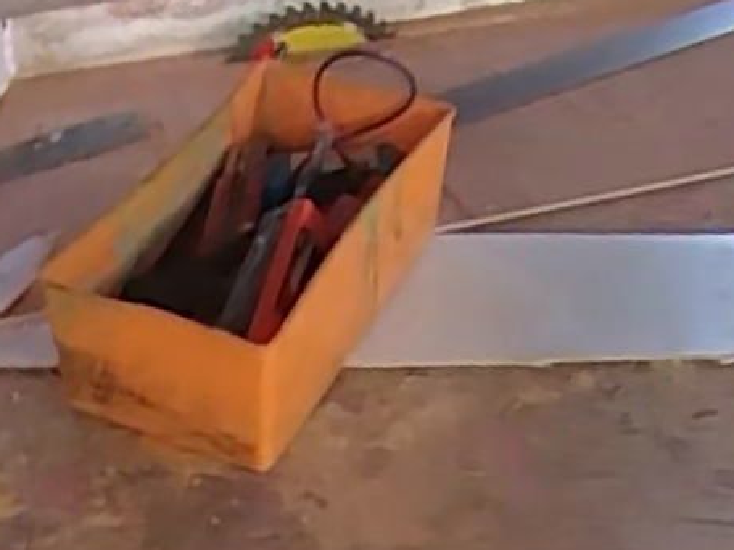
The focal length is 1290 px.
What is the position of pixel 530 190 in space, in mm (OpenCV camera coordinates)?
(101, -52, 813)

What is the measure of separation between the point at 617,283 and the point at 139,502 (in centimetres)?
30.7

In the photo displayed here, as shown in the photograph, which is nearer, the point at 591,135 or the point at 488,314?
the point at 488,314

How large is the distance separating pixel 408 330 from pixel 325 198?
8.5 centimetres

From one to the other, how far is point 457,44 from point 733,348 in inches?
16.24

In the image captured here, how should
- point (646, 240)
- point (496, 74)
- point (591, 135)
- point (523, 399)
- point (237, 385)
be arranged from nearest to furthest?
point (237, 385)
point (523, 399)
point (646, 240)
point (591, 135)
point (496, 74)

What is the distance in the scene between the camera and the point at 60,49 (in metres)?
0.933

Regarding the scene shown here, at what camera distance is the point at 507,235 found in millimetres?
788

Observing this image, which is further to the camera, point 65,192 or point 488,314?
point 65,192

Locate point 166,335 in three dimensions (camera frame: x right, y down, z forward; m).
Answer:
(-0.090, 0.027, 0.573)

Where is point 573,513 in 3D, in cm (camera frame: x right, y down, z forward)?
(9.6, 11.1, 59.5)

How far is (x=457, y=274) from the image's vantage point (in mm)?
751

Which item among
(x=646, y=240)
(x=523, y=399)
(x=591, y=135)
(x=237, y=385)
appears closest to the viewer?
(x=237, y=385)

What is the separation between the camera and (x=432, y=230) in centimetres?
76.9

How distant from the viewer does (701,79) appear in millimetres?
961

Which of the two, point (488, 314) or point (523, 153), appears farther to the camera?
point (523, 153)

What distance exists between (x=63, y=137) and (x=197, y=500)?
350 mm

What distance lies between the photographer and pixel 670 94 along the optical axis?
0.941 meters

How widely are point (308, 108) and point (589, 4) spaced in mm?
421

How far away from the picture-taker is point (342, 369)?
667mm

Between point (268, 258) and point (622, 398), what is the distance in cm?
19.5

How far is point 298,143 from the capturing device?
743 mm

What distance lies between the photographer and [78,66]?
939 millimetres
